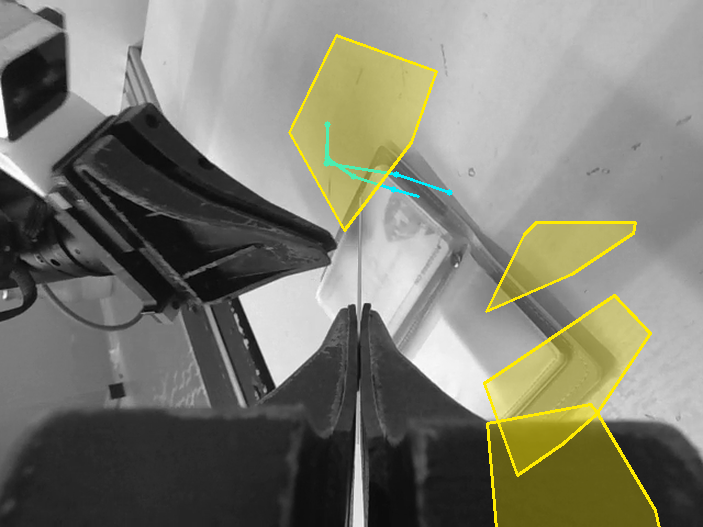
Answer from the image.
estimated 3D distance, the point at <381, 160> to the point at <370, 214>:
33 millimetres.
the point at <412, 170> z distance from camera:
245 millimetres.
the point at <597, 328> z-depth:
172 millimetres.
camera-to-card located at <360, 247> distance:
259 millimetres.
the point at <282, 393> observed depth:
84 millimetres.
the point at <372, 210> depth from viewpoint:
249 millimetres.
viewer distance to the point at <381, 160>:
260 millimetres.
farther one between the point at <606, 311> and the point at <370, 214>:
The point at <370, 214>.
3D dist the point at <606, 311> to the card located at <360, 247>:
128 millimetres.
